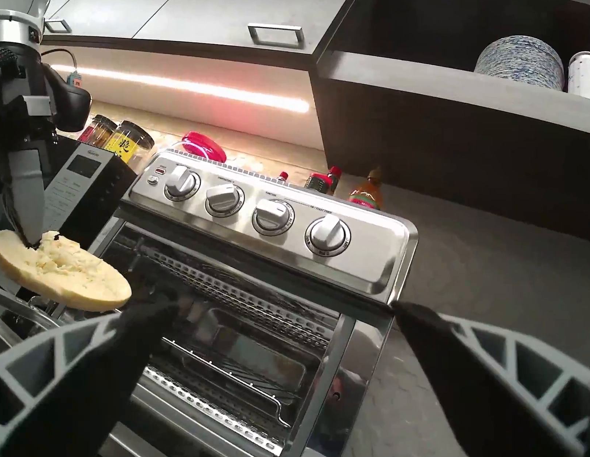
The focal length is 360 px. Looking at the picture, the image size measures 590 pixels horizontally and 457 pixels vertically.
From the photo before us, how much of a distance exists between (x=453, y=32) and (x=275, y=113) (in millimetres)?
478

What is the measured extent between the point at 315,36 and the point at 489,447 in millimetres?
664

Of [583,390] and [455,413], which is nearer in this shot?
[583,390]

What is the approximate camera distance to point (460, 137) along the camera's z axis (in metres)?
0.61

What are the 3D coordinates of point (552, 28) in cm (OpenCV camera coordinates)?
(56.9, -43.5, 67.7)

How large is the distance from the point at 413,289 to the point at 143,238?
0.53m

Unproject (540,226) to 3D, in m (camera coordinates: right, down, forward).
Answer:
(0.524, -0.001, 0.718)

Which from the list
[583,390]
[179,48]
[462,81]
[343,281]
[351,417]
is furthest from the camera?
[179,48]

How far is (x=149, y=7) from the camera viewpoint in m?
0.80

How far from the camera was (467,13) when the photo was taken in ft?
2.46

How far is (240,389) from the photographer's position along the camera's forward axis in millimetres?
379

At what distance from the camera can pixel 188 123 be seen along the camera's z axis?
1042 millimetres

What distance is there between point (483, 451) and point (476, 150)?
0.64 metres

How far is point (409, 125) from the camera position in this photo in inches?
25.09

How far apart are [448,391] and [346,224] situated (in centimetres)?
31.7

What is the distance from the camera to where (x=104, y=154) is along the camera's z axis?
1.673 feet

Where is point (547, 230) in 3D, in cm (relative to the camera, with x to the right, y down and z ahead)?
(54.1, 0.7, 71.8)

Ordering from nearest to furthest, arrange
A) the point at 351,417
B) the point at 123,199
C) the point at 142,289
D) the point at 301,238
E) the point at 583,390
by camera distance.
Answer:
the point at 583,390, the point at 351,417, the point at 301,238, the point at 142,289, the point at 123,199

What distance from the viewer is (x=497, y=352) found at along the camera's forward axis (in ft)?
0.26

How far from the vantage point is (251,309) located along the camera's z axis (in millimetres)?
407

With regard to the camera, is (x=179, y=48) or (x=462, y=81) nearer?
(x=462, y=81)

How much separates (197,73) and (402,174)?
1.731ft

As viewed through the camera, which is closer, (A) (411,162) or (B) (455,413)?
(B) (455,413)
